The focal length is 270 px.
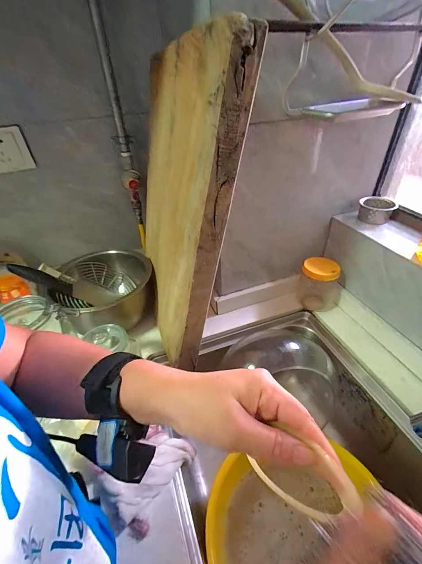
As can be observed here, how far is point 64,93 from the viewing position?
626mm

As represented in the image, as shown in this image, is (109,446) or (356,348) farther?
(356,348)

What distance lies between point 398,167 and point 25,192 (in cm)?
88.9

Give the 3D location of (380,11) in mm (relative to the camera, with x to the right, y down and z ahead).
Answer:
(250, -398, 397)

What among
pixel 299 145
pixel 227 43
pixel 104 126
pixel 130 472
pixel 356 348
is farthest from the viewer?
pixel 104 126

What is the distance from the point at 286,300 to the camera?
72.5 cm

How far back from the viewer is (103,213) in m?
0.766

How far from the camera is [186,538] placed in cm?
36.1

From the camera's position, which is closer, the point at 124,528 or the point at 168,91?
the point at 124,528

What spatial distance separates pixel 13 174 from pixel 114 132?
0.864 feet

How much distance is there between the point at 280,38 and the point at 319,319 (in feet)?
1.771

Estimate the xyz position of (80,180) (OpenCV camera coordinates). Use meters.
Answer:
(-0.338, -0.264, 0.700)

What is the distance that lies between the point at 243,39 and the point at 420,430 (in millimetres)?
405

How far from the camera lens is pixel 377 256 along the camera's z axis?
0.561m

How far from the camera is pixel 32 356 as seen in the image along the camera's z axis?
27.7 cm

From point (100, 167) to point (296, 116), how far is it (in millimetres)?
477

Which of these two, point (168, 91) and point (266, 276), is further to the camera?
point (266, 276)

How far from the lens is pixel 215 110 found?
11.28 inches

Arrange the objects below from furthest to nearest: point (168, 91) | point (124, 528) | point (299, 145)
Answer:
point (299, 145) > point (168, 91) > point (124, 528)

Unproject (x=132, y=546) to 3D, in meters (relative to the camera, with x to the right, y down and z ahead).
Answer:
(-0.101, 0.343, 0.349)

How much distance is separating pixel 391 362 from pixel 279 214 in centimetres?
38.7

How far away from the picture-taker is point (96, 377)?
0.238 meters

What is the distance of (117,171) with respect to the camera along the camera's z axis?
26.93 inches
